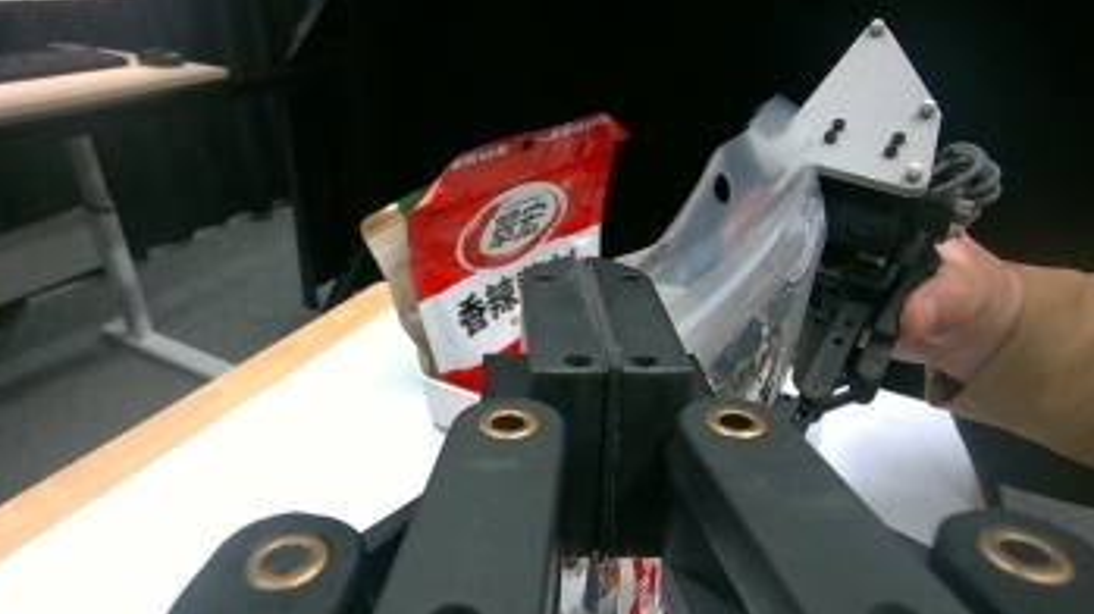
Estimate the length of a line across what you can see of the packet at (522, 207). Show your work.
Physical size ≈ 17.6 cm
Edge pixels: (424, 329), (598, 114)
Size in the image = √((598 − 424)² + (329 − 114)²) = 277 px
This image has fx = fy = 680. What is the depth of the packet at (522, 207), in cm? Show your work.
Distance from the camera = focal length × physical size / size in the image = 680 × 17.6 / 277 = 43.2 cm
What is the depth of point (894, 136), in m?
0.24
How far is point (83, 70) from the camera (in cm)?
132.2
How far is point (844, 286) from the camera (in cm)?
27.7
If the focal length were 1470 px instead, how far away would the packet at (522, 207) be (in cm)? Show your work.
Distance from the camera = focal length × physical size / size in the image = 1470 × 17.6 / 277 = 93.4 cm
